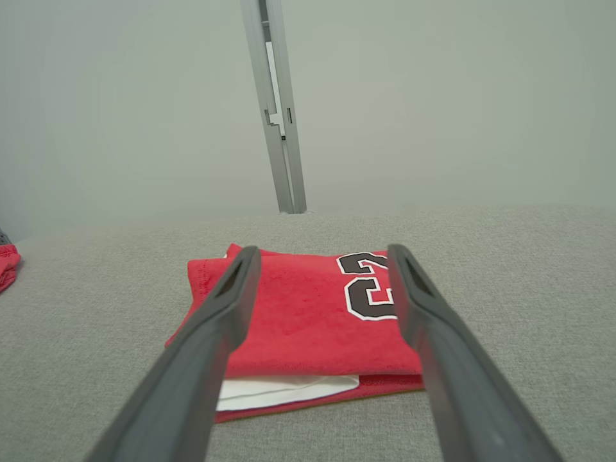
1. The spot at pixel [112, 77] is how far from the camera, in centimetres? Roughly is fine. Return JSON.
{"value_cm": 76}
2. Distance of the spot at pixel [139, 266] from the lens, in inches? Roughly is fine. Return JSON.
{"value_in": 16}
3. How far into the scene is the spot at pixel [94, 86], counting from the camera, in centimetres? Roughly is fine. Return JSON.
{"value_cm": 78}
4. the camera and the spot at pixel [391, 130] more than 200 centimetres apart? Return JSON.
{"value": false}
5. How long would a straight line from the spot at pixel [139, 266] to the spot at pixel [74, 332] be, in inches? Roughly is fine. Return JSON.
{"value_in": 4}
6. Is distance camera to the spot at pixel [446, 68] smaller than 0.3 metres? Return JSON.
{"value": false}
